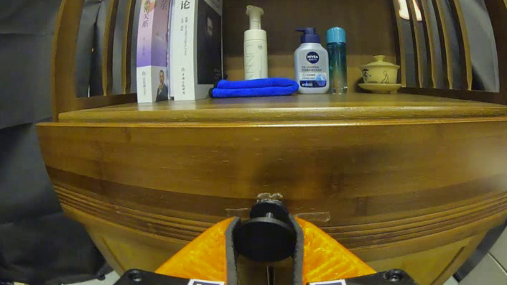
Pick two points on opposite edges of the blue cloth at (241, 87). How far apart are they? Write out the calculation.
Physical span: about 15.3 cm
Endpoints: (212, 89), (297, 85)
Span in the image = sqrt((297 - 212)^2 + (89 - 85)^2) = 85 px
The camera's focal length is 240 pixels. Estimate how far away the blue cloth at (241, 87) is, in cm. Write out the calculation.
Depth = focal length * physical span / span in the image = 240 * 15.3 / 85 = 43.2 cm
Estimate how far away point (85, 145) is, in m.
0.178
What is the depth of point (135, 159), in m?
0.173
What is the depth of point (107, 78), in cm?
30.7
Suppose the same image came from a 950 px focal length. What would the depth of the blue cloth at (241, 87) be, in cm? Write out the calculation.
Depth = focal length * physical span / span in the image = 950 * 15.3 / 85 = 171.0 cm
